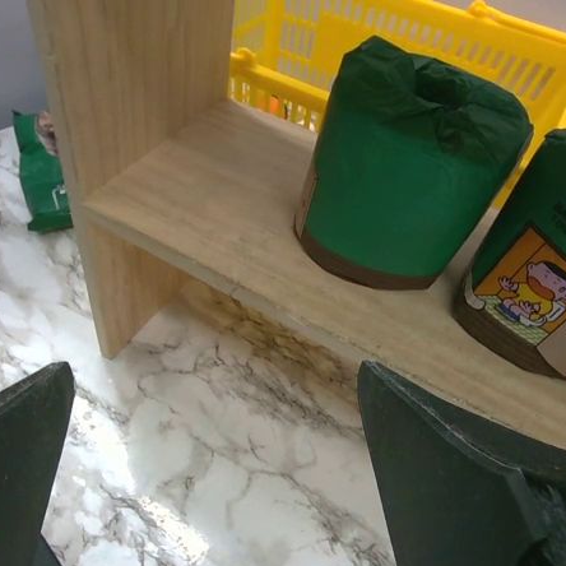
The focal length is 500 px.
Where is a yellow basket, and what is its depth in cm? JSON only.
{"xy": [290, 43], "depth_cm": 75.0}
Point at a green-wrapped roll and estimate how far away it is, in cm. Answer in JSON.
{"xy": [421, 140], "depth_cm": 24.9}
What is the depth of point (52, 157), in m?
0.689
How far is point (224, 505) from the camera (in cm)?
45.0
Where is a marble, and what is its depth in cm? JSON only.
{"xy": [217, 487], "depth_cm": 45.9}
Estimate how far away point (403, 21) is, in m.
0.654
